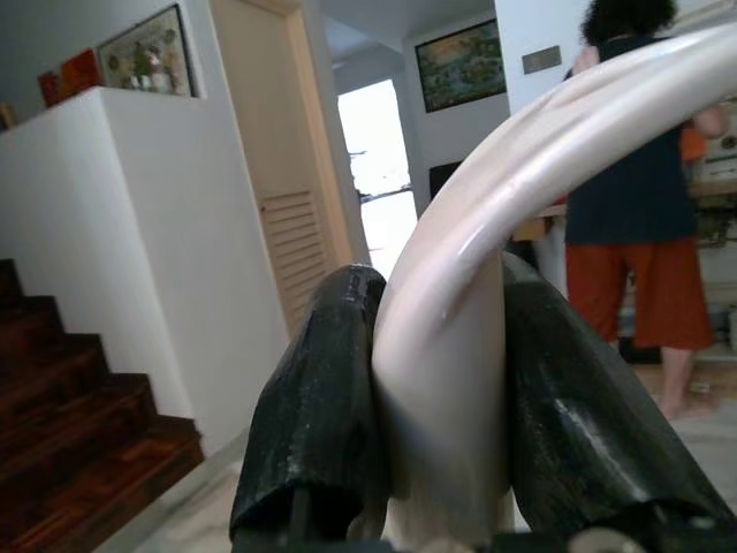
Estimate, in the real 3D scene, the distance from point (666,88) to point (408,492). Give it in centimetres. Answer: ~7.8 cm
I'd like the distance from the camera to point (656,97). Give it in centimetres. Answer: ~7.9 cm
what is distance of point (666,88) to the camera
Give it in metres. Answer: ~0.078 m
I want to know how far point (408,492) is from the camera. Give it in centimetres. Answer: ~6.9 cm
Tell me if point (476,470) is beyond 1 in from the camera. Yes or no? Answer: yes
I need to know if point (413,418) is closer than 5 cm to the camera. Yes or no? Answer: no
